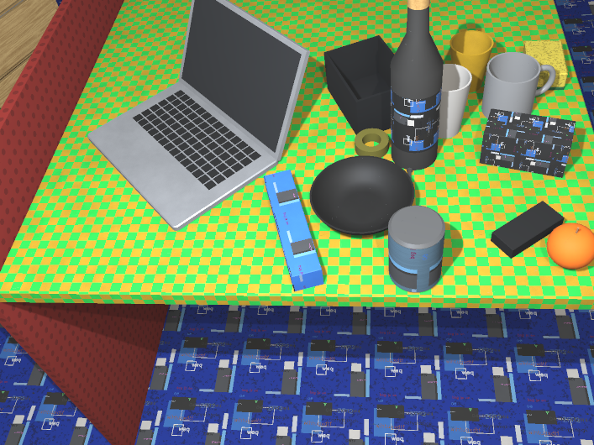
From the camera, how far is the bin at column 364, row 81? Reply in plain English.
47.7 inches, roughly.
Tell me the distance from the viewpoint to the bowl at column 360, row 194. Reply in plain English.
Roughly 40.6 inches from the viewpoint.
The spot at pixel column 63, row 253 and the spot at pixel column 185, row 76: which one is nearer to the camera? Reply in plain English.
I'd say the spot at pixel column 63, row 253.
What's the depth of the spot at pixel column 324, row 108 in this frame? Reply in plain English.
I'd estimate 46.5 inches.
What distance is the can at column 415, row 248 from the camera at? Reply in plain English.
32.5 inches or so.
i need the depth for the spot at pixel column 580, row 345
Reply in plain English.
Depth: 62.5 inches.
